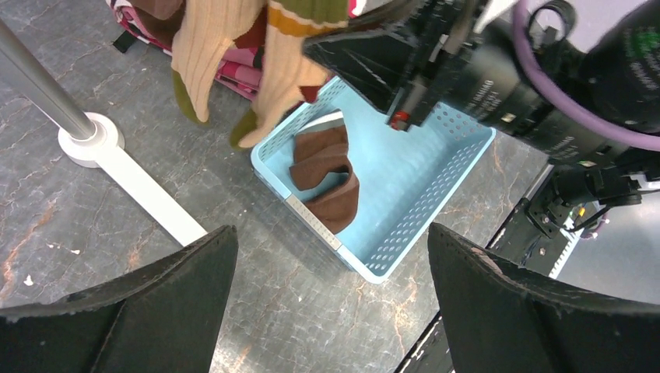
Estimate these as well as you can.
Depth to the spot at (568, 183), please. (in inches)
About 22.5 in from the camera.
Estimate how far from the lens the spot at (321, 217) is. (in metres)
0.446 m from the camera.
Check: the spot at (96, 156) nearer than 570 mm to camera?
Yep.
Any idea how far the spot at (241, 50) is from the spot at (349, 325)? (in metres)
It comes to 0.382 m.
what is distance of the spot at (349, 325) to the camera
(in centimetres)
Around 44.1 cm.
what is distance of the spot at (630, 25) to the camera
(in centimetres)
About 14.7 cm from the camera.
